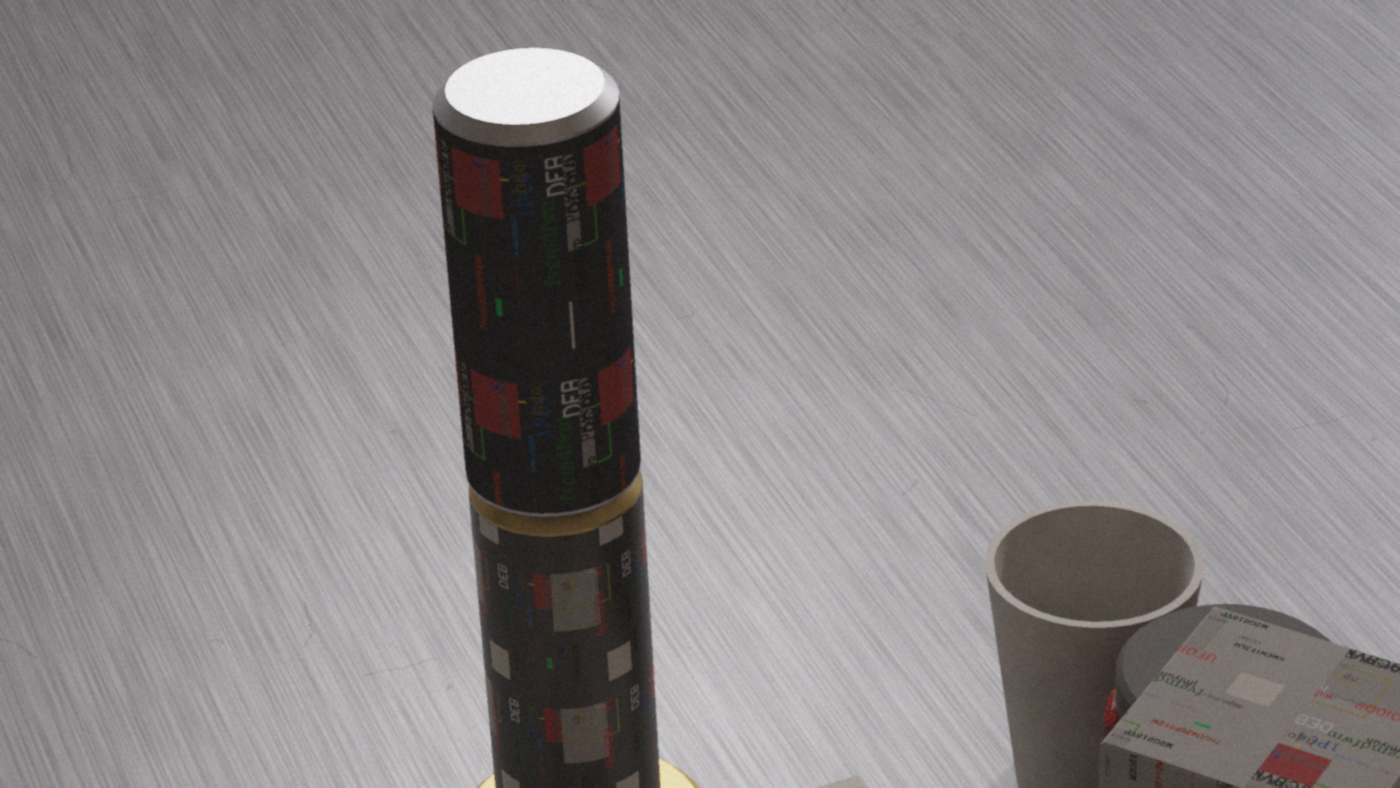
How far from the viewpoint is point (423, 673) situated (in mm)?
1319

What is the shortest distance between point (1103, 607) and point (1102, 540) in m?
0.026

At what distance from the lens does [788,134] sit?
1.641m

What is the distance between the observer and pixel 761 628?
133.4 cm

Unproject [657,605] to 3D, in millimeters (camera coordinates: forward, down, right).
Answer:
(1348, 77, -15)

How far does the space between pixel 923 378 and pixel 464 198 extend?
1.495ft

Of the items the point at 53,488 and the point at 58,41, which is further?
the point at 58,41

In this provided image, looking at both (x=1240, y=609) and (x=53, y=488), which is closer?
(x=1240, y=609)

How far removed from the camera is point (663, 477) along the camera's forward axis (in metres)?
1.418

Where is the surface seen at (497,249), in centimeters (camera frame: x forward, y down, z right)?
(104.6, -4.1, -5.7)

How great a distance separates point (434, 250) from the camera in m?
1.569

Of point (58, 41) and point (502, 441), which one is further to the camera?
point (58, 41)

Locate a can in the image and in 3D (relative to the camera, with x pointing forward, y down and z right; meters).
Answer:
[539,281], at (1.050, -0.032, -0.046)

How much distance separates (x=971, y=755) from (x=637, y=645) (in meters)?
0.177

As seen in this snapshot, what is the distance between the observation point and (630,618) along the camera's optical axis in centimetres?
113.1

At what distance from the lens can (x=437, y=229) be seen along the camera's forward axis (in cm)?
158.4

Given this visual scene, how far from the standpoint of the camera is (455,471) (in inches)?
56.18

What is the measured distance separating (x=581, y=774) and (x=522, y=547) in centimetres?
8.7
